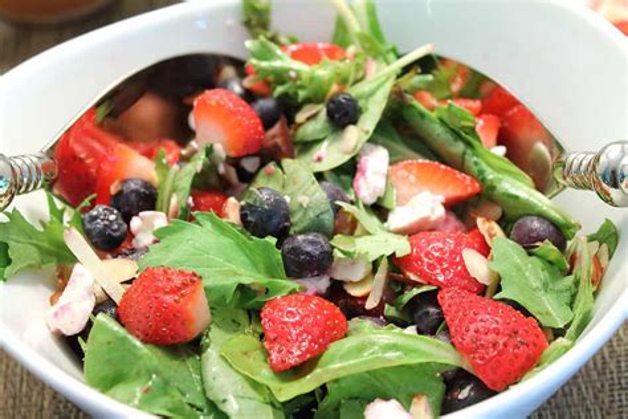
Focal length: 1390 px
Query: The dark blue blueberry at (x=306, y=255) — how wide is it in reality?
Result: 15 mm.
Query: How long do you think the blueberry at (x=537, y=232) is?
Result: 16 mm.
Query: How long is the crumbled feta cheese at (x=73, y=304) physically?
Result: 19 mm.
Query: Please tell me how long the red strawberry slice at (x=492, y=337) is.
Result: 32 mm.
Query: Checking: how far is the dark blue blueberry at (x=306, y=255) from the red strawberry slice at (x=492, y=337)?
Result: 65 mm.
